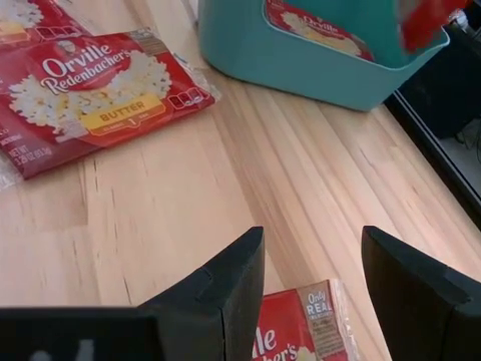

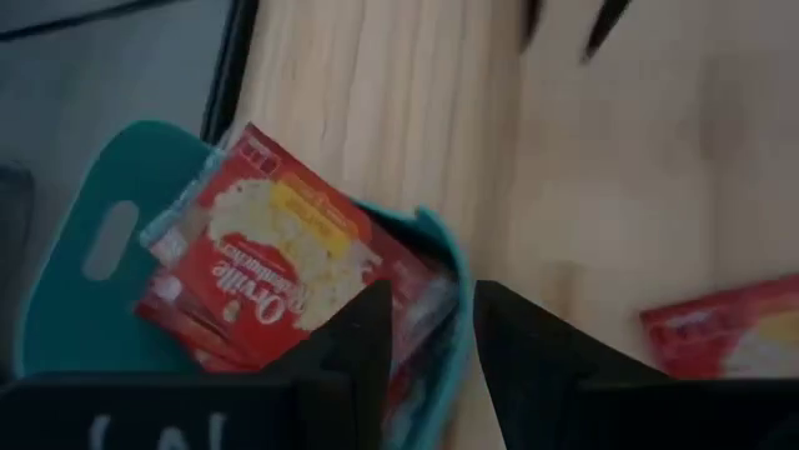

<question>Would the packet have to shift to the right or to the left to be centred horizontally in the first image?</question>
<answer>right</answer>
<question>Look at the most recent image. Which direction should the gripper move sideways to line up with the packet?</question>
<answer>left</answer>
